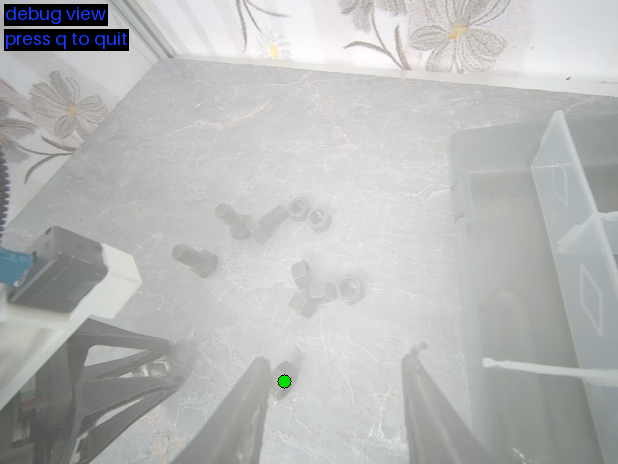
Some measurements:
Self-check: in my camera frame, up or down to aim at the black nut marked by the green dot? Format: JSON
{"result": "down"}
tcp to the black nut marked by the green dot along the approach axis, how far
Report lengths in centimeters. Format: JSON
{"result_cm": 5.8}
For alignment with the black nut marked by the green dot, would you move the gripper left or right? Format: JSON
{"result": "left"}
